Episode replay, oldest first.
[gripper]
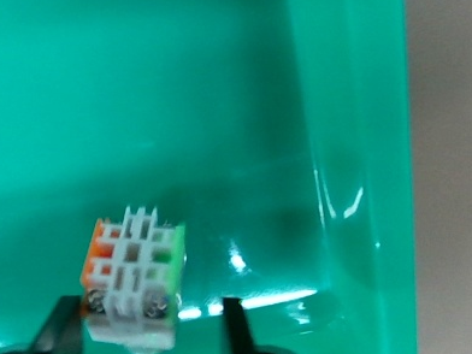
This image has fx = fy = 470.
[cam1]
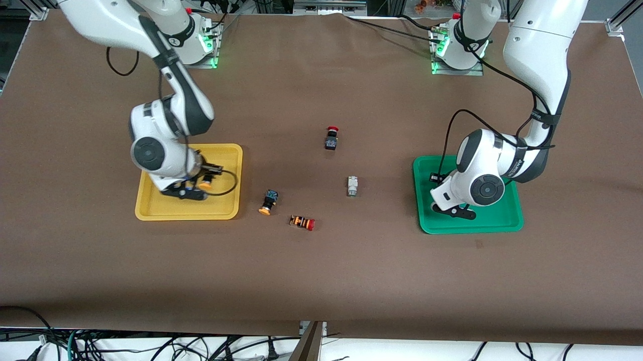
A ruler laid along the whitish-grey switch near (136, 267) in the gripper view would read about 4.9cm.
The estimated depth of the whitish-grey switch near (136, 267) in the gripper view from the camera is 15.5cm.
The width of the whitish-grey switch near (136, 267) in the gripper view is 3.4cm.
